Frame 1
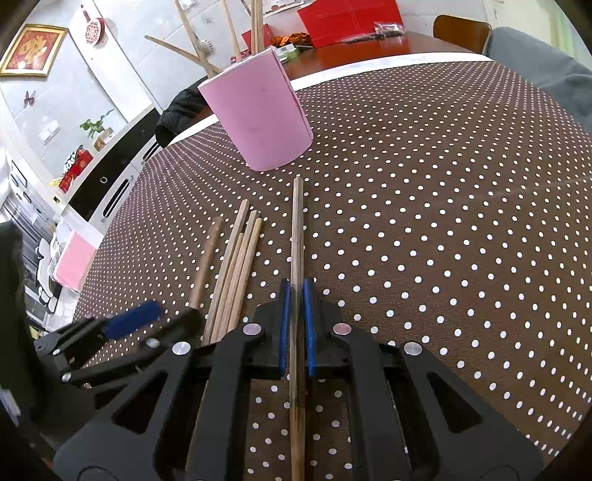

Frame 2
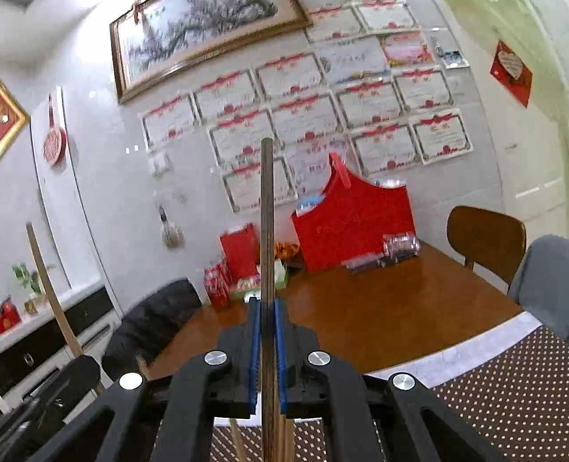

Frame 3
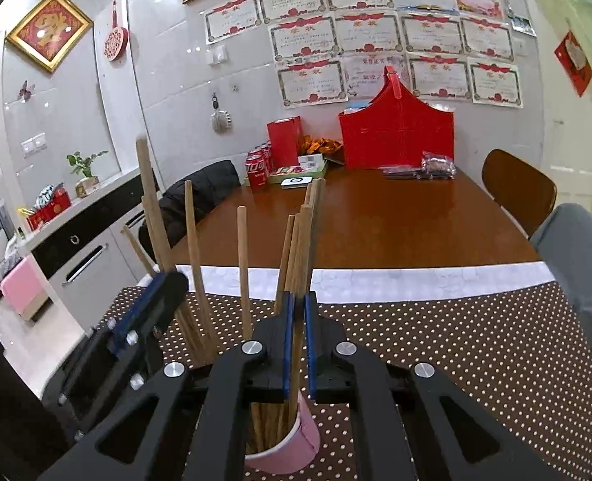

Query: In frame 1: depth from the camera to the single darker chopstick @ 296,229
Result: 0.153m.
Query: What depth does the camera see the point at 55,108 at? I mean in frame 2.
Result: 1.050m.
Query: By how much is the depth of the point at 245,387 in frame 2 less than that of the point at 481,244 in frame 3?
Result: 0.317m.
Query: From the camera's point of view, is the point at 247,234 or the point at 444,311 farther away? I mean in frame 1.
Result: The point at 247,234.
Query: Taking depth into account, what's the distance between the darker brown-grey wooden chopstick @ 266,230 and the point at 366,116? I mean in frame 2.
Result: 1.039m.
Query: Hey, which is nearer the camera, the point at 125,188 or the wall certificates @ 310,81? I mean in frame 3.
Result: The wall certificates @ 310,81.
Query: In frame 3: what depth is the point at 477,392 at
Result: 0.181m.
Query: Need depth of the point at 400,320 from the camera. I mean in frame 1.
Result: 0.099m.
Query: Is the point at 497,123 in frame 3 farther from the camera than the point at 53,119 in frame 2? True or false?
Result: False.
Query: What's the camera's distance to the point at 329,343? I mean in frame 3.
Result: 0.084m.
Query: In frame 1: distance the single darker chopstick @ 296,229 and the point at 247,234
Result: 0.043m.
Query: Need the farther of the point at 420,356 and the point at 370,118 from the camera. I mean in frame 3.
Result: The point at 370,118.
